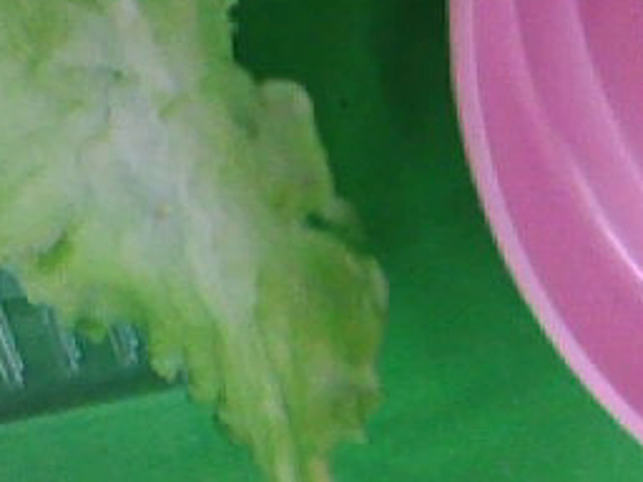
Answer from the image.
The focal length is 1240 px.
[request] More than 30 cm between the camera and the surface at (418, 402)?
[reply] nope
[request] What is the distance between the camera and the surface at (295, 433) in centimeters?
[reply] 14.5 cm
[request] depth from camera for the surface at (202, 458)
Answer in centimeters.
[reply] 24.3 cm
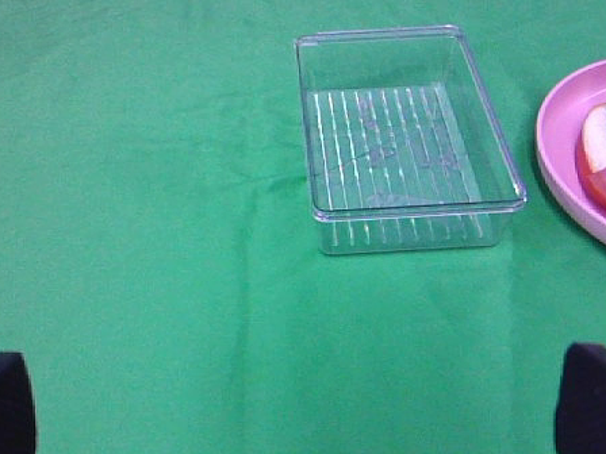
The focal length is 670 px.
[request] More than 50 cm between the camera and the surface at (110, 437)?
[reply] nope
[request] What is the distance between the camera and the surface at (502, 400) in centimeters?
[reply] 38.3 cm
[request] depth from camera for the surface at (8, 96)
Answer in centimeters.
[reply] 56.2 cm
